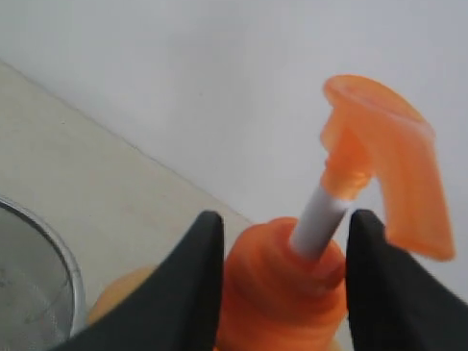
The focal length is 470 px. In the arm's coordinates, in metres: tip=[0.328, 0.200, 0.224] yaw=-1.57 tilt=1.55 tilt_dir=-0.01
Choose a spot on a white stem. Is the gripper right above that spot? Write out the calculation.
White stem: pixel (319, 221)
Going straight down, the gripper lands at: (285, 246)
Gap right in the picture ≈ 0.005 m
Gap up in the picture ≈ 0.000 m
Picture right, in the arm's axes = (cos(yaw), sin(yaw)) = (cos(-1.57), sin(-1.57)) = (0.001, -1.000)
Picture up, in the arm's axes = (-sin(yaw), cos(yaw)) = (1.000, 0.001)
Move = gap right × picture right + gap up × picture up = 0.005 × (0.001, -1.000) + 0.000 × (1.000, 0.001) = (0.000, -0.005) m
Goal = tip + move = (0.328, 0.200) + (0.000, -0.005) = (0.328, 0.195) m
Length of the move = √(0.000² + (-0.005)²) = 0.005 m
Lined up (within 0.02 m)? 0.005 < 0.02, so yes
